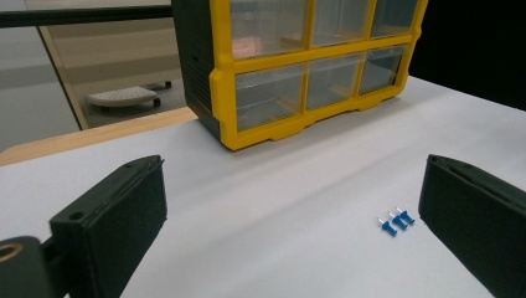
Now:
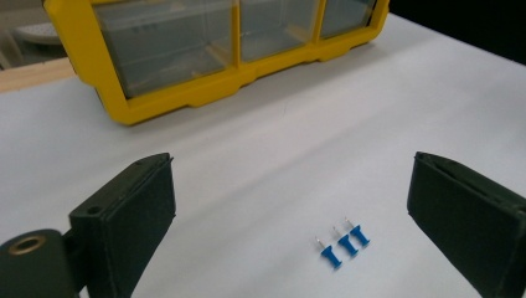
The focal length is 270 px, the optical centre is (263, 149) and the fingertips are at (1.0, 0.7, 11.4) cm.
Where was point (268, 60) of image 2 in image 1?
[323, 109]
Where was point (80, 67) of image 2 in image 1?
[219, 109]
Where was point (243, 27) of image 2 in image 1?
[309, 86]
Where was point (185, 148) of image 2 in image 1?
[273, 166]
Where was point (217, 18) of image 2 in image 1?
[287, 82]
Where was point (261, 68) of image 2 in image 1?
[318, 115]
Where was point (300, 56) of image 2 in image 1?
[345, 106]
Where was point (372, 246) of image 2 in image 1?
[417, 224]
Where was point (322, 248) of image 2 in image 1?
[382, 223]
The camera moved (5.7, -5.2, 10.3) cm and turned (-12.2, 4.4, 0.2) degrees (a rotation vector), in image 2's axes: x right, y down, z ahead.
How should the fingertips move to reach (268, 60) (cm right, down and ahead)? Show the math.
Match in image 1: (323, 109)
Lens distortion: small
With the camera's turn undone = (323, 109) rotated by (12.2, -4.4, -0.2) degrees = (304, 48)
Parallax in x = 304 - 268 = 36 px
Pixels from centre = 304 - 263 = 41 px
Depth = (focal length × move right - pixels from centre × move ahead) / parallax = (270 × 5.7 - 41 × 10.3) / 36 = (1539 - 422.3) / 36 = 1116.7 / 36 = 31.0 cm
Right of the camera = (x - centre x) × depth / focal length = (268 - 263) × 31.0 / 270 = 0.6 cm
Down from the camera = (y - centre y) × depth / focal length = (60 - 149) × 31.0 / 270 = -10.2 cm
From the fingertips = (right, down, depth) - fingertips = (0.6, -10.2, 31.0) - (1.0, 0.7, 11.4) = (-0.4, -10.9, 19.6) cm
Between the fingers? no
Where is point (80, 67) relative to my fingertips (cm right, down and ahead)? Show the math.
Match in image 1: (219, 109)
Lens distortion: small
With the camera's turn undone = (219, 109) rotated by (12.2, -4.4, -0.2) degrees = (194, 46)
Parallax in x = 194 - 80 = 114 px
Pixels from centre = 194 - 263 = -69 px
Depth = (focal length × move right - pixels from centre × move ahead) / parallax = (270 × 5.7 - (-69) × 10.3) / 114 = (1539 - (-710.7)) / 114 = 2249.7 / 114 = 19.7 cm
Right of the camera = (x - centre x) × depth / focal length = (80 - 263) × 19.7 / 270 = -13.4 cm
Down from the camera = (y - centre y) × depth / focal length = (67 - 149) × 19.7 / 270 = -6.0 cm
From the fingertips = (right, down, depth) - fingertips = (-13.4, -6.0, 19.7) - (1.0, 0.7, 11.4) = (-14.4, -6.7, 8.3) cm
Between the fingers? no
